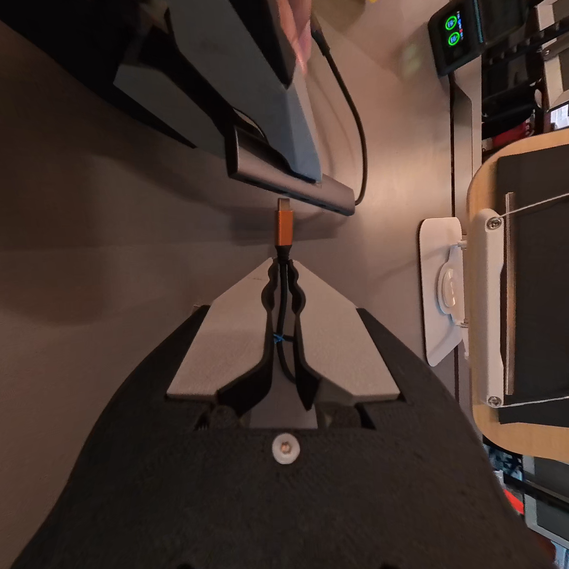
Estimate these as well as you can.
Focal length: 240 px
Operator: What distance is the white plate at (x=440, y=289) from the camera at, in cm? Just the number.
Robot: 36.8
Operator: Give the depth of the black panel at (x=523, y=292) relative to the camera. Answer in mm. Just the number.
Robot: 245
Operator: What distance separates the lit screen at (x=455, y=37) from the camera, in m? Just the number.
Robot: 0.326
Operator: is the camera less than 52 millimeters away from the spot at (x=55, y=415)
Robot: No
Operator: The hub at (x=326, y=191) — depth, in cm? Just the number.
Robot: 16.0
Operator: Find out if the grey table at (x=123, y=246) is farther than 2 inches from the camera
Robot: Yes
